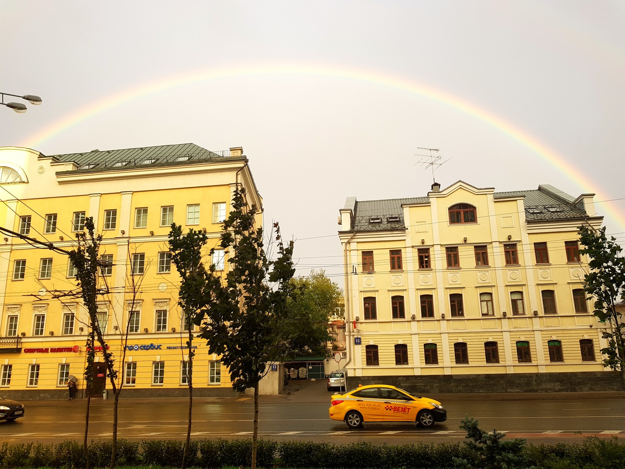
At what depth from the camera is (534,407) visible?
75.5 ft

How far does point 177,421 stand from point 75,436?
15.7 feet

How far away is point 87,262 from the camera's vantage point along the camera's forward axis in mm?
10867

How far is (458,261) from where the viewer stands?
3488cm

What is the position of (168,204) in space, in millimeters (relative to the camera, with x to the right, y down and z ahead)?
(-11958, -2515, 36688)

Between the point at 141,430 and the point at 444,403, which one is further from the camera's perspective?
the point at 444,403

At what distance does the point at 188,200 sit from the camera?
36.5 metres

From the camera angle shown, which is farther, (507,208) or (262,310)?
(507,208)

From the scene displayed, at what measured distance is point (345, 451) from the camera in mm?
10688

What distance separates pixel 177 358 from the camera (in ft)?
110

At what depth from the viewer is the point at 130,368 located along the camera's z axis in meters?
33.9

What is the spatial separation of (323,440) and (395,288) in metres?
21.3

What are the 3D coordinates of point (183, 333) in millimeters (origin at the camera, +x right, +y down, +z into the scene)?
(-9694, 7413, 33062)

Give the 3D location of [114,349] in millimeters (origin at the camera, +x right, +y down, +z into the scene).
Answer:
(-15220, 8862, 33906)

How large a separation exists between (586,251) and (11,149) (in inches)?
1727

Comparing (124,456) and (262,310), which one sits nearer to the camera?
(262,310)

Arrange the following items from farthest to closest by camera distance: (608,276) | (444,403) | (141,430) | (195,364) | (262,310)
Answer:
(195,364), (444,403), (141,430), (608,276), (262,310)

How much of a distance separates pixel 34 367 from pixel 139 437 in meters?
25.1

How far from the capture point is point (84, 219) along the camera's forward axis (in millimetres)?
11820

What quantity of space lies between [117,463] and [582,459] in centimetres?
1080

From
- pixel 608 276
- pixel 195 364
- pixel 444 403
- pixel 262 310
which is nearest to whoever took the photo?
pixel 262 310

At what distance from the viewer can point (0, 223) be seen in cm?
3856

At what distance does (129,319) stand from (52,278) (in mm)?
31078
